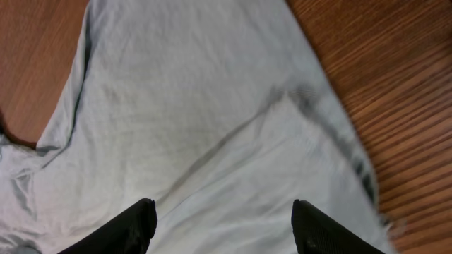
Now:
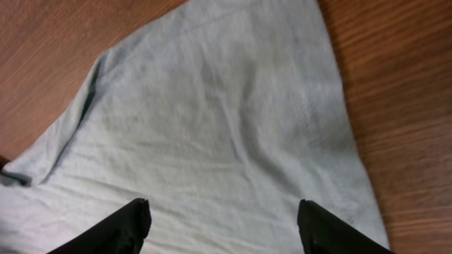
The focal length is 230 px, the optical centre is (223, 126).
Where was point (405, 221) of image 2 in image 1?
[355, 49]
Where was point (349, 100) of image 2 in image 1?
out of view
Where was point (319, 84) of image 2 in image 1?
out of view
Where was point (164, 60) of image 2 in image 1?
out of view
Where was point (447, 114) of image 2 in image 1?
out of view
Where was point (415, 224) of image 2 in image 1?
[362, 48]
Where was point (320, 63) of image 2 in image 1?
out of view
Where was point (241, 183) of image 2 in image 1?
[229, 73]
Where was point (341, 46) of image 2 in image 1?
out of view
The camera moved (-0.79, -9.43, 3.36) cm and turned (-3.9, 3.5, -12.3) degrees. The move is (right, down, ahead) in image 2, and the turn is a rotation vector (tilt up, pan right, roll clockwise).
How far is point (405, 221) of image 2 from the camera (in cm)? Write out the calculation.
Same point in image 1: (355, 49)
Lens distortion: small
Without the rotation = (355, 49) rotated by (3.9, -3.5, 12.3) degrees = (354, 63)
Disparity in y = 63 - 221 = -158 px
Pixels from centre = 63 - 126 = -63 px
Depth = (focal length * move down - pixels from centre * move ahead) / disparity = (230 * (-9.43) - (-63) * 3.36) / (-158) = (-2168.9 - (-211.68)) / (-158) = -1957.22 / (-158) = 12.4 cm
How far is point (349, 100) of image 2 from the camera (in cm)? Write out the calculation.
Same point in image 1: out of view, so can't triangulate
Estimated depth: about 11.9 cm
